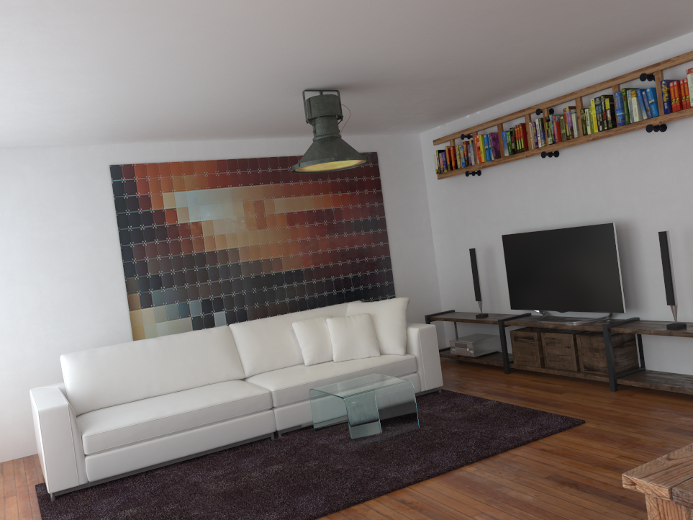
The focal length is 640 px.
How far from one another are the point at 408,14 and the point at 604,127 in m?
2.29

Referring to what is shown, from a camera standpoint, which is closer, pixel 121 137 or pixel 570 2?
pixel 570 2

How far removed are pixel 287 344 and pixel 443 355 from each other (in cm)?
206

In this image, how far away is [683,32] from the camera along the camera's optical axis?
4.36 metres

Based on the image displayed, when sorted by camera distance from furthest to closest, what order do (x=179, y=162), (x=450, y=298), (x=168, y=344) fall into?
(x=450, y=298), (x=179, y=162), (x=168, y=344)

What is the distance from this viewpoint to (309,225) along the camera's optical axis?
646 cm

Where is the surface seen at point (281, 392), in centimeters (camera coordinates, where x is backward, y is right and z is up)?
(-471, -48, -98)

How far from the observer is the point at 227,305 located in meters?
6.01

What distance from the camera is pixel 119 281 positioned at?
18.2ft

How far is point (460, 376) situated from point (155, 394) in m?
2.80

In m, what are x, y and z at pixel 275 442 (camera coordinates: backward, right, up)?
(-4.60, -0.51, -1.31)

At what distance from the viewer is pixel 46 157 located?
532cm

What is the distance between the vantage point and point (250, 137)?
6.13m

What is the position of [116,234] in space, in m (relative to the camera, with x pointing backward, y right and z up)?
(-5.56, -2.01, 0.22)

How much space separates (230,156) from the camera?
6102 millimetres

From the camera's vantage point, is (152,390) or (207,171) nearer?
(152,390)

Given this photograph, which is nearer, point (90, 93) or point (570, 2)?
point (570, 2)

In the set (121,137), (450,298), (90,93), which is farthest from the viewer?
(450,298)

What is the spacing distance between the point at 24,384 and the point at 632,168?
16.8 ft

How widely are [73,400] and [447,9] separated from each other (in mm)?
3594

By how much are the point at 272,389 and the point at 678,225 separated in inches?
126

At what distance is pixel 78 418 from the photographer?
14.7ft

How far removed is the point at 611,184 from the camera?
5.10 metres
